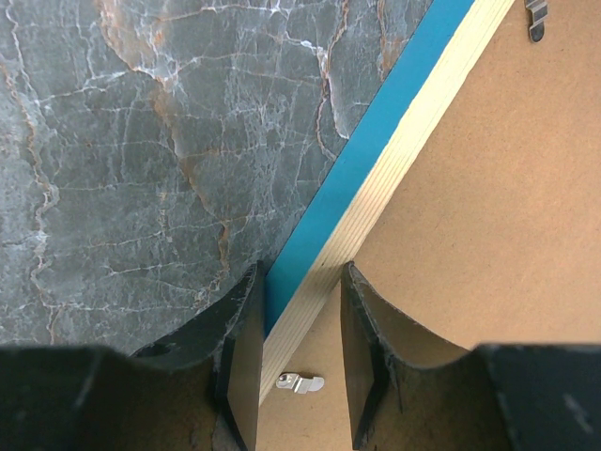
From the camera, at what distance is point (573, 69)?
0.172 meters

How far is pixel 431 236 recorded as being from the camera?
0.175 m

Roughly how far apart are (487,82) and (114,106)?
0.433ft

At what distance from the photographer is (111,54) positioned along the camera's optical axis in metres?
0.107

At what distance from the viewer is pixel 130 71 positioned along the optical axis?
0.111 metres

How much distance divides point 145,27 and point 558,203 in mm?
206

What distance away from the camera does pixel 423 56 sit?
0.458 ft

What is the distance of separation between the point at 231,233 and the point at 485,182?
0.112 metres

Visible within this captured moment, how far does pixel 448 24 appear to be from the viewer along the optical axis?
5.42 inches

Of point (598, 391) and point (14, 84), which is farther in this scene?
point (14, 84)

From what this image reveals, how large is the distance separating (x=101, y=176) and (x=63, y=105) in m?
0.021

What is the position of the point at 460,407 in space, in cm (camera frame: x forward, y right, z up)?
(3.8, 1.5, -1.7)

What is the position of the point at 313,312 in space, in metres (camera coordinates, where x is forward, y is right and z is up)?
(0.157, 0.005, -0.034)

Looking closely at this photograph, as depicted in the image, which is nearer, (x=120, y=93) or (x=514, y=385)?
(x=514, y=385)

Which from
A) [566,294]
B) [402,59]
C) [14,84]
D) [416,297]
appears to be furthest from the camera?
[566,294]

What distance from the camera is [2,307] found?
0.391 ft

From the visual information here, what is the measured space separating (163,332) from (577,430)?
0.137 metres

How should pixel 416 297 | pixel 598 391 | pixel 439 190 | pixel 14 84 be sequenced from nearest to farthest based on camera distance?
pixel 598 391
pixel 14 84
pixel 439 190
pixel 416 297

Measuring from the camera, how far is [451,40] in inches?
5.34

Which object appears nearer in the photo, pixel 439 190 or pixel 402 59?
pixel 402 59

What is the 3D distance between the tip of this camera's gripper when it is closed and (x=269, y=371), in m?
0.043

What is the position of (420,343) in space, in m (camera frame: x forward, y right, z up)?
(0.076, 0.023, -0.022)

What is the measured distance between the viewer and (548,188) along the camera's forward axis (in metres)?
0.199

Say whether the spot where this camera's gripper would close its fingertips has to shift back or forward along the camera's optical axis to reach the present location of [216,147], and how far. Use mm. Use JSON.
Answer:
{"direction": "back", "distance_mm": 20}

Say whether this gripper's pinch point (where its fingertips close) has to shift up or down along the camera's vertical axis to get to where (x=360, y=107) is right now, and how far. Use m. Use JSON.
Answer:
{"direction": "up", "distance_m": 0.060}

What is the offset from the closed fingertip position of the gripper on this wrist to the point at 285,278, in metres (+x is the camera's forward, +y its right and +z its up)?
(0.002, -0.007, -0.002)

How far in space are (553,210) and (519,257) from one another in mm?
30
